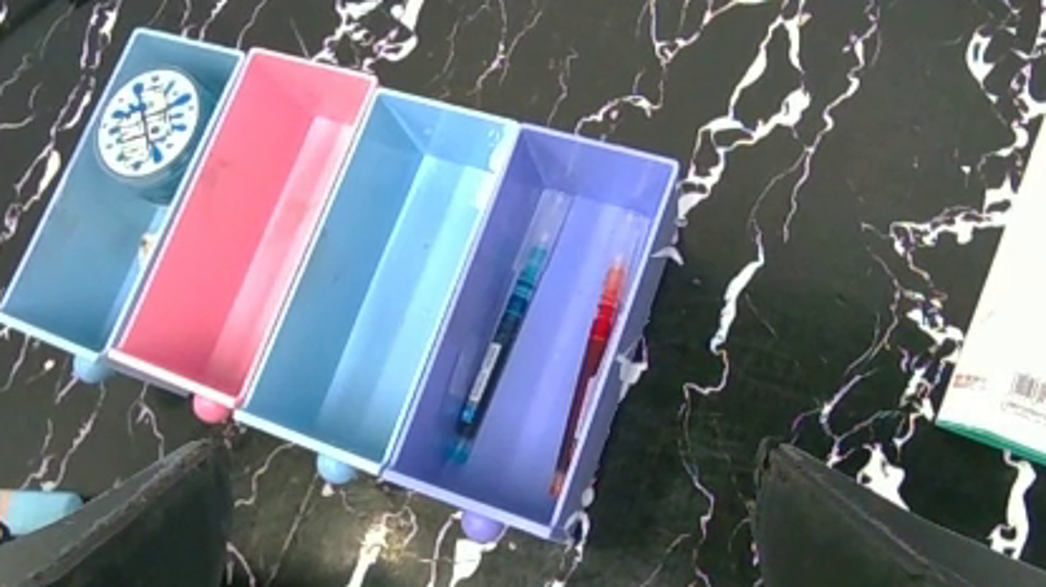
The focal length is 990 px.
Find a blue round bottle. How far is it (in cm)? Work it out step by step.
Location: (149, 122)
Edge pixels: (123, 181), (179, 71)
Apparent size = sqrt((179 - 123)**2 + (181 - 71)**2) = 123 px
True size ~ 6.2 cm
Depth = focal length * true size / apparent size = 990 * 6.2 / 123 = 49.9 cm
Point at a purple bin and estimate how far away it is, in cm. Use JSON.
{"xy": [568, 190], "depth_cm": 48.9}
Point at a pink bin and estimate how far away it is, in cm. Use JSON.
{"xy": [248, 215], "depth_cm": 51.9}
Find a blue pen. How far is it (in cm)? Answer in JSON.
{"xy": [505, 341], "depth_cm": 48.0}
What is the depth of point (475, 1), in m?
0.549
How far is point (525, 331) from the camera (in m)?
0.486
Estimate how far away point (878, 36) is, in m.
0.486
